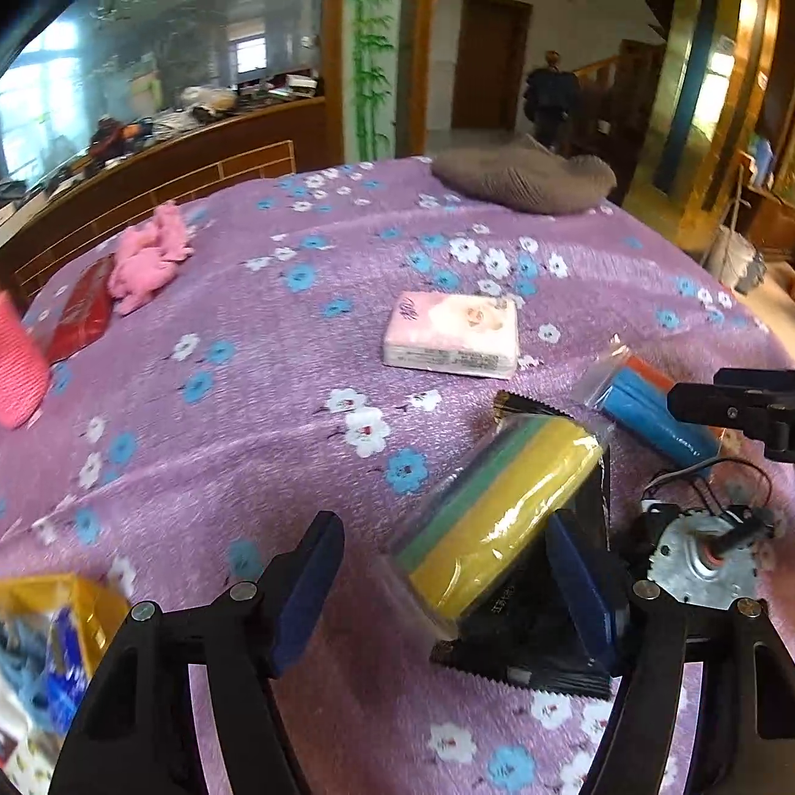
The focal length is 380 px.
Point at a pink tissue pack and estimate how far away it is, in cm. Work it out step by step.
Position in the image: (465, 335)
Opposite edges: (387, 326), (517, 339)
Apparent span = √((517 - 387)² + (339 - 326)²) = 131 px
True span ≈ 7.4 cm
Distance from the camera = focal length × true span / apparent span = 380 × 7.4 / 131 = 21.5 cm
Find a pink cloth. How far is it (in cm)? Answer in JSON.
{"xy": [150, 255], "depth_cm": 25.7}
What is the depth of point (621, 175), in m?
2.17
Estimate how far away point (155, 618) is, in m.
0.06
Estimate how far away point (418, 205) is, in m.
0.37
